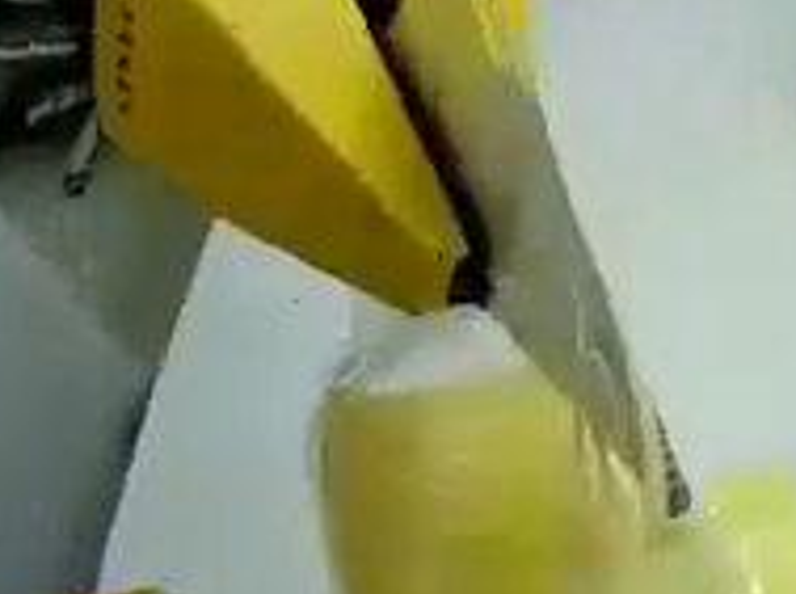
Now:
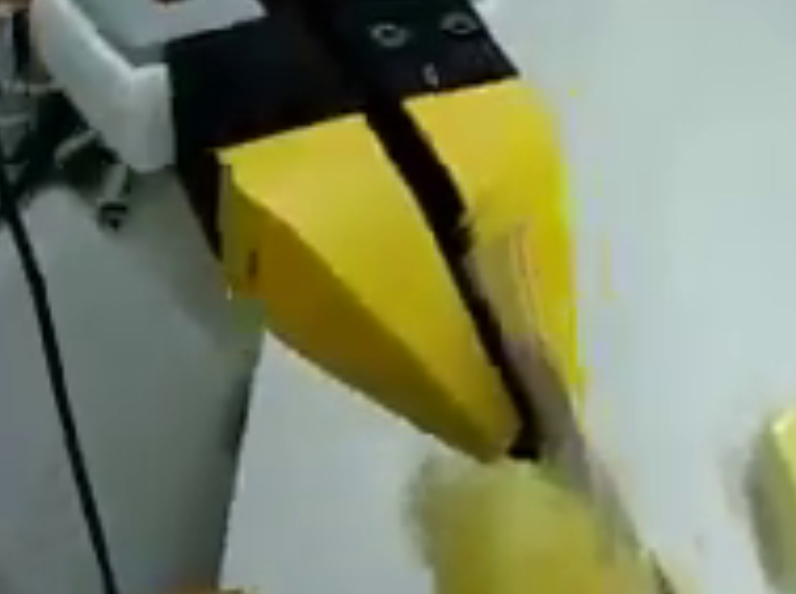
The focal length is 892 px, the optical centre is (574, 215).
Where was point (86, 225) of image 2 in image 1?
out of view
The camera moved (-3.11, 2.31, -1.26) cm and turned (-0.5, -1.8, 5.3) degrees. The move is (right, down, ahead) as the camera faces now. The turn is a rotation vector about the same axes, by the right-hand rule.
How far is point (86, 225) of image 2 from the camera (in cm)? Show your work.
Match in image 1: out of view, so can't triangulate
Depth by eye ≈ 41.1 cm
